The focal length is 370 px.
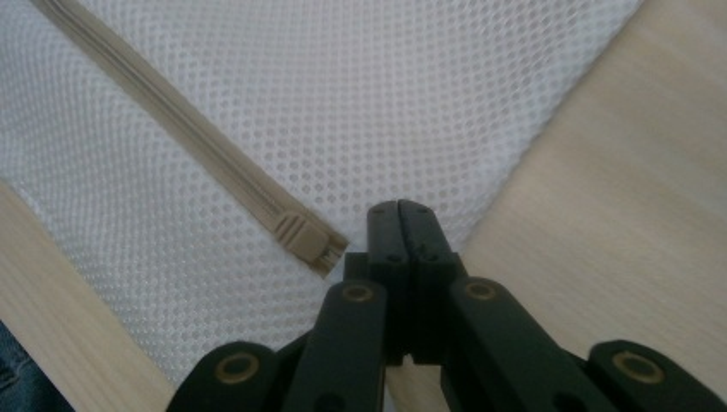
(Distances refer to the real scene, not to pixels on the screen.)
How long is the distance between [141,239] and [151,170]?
0.085 feet

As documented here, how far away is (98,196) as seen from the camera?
5.68 inches

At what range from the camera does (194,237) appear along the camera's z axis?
0.438ft

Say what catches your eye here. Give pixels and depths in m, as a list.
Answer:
- zipper (172, 129): 0.140 m

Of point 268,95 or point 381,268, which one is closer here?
point 381,268

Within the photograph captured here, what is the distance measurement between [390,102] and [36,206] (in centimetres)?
15.0

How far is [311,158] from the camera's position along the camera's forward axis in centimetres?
13.5

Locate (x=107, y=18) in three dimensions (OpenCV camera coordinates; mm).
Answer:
(-104, -76, 151)

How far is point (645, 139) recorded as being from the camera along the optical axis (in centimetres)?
12.2

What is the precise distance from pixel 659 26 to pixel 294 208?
0.139 meters

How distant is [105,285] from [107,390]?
39 mm

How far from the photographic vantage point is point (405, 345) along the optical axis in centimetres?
7.5

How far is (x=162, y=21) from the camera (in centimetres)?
14.8

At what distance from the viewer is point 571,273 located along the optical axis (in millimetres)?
121

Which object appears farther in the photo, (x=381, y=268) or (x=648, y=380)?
(x=381, y=268)

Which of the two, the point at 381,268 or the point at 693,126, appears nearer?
the point at 381,268

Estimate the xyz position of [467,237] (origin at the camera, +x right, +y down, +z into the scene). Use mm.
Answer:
(35, 11, 125)

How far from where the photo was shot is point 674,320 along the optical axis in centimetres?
11.4
